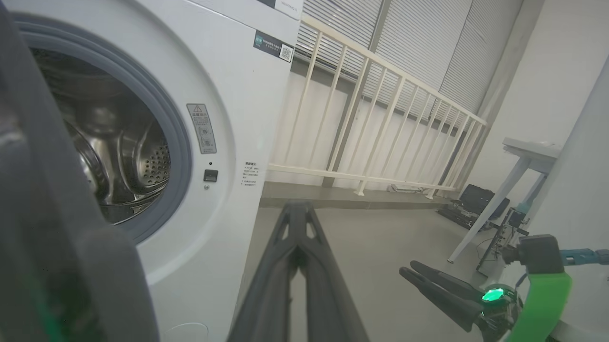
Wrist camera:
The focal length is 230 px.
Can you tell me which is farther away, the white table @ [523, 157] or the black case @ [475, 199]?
The black case.

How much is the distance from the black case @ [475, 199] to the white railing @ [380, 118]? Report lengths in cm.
About 137.7 centimetres.

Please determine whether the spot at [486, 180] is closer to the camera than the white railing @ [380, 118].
No.

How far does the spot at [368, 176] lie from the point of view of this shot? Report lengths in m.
About 1.863 metres.

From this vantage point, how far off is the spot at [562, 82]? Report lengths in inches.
About 76.5 inches.

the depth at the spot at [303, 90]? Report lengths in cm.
About 141.6 centimetres.

